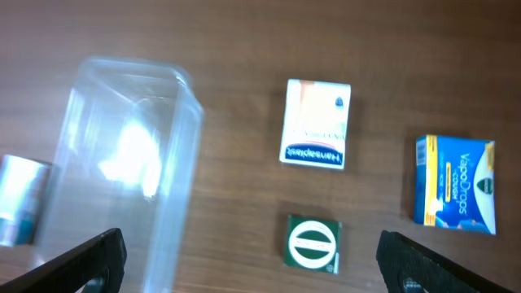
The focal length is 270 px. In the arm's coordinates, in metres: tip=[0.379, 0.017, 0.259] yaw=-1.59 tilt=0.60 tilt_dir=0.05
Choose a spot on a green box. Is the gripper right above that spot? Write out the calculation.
Green box: at (313, 233)
Going straight down, the gripper lands at: (268, 204)
Gap right in the image ≈ 0.058 m
Gap up in the image ≈ -0.034 m
Image right, in the arm's axes = (cos(yaw), sin(yaw)) = (cos(-1.59), sin(-1.59)) = (-0.019, -1.000)
Image up, in the arm's axes = (-sin(yaw), cos(yaw)) = (1.000, -0.019)
Move = gap right × image right + gap up × image up = 0.058 × (-0.019, -1.000) + (-0.034) × (1.000, -0.019) = (-0.035, -0.057) m
New position = tip + move = (0.379, 0.017) + (-0.035, -0.057) = (0.344, -0.040) m
Length of the move = √((-0.035)² + (-0.057)²) = 0.067 m
Lined up (within 0.02 m)? 0.067 ≥ 0.02, so no
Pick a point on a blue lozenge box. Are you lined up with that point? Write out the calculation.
Blue lozenge box: at (454, 159)
Going straight down, the gripper lands at: (268, 204)
Gap right in the image ≈ 0.233 m
Gap up in the image ≈ 0.056 m
Image right, in the arm's axes = (cos(yaw), sin(yaw)) = (cos(-1.59), sin(-1.59)) = (-0.019, -1.000)
Image up, in the arm's axes = (-sin(yaw), cos(yaw)) = (1.000, -0.019)
Move = gap right × image right + gap up × image up = 0.233 × (-0.019, -1.000) + 0.056 × (1.000, -0.019) = (0.052, -0.234) m
New position = tip + move = (0.379, 0.017) + (0.052, -0.234) = (0.431, -0.217) m
Length of the move = √(0.052² + (-0.234)²) = 0.240 m
Lined up (within 0.02 m)? 0.240 ≥ 0.02, so no
